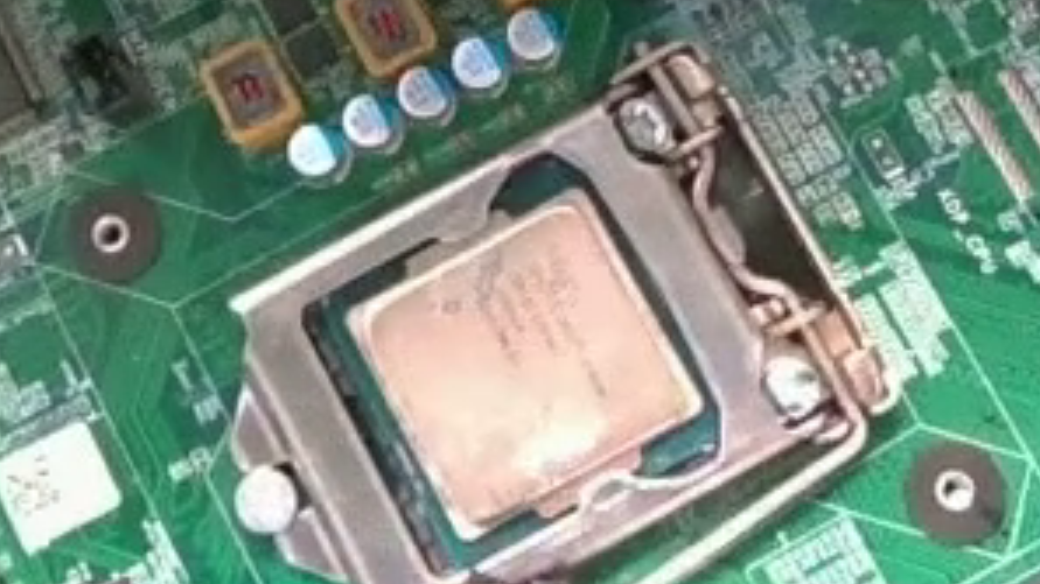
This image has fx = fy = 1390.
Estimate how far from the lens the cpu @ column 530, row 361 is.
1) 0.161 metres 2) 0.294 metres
1) 0.161 metres

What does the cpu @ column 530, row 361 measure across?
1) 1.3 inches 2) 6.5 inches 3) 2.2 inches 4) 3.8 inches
1) 1.3 inches

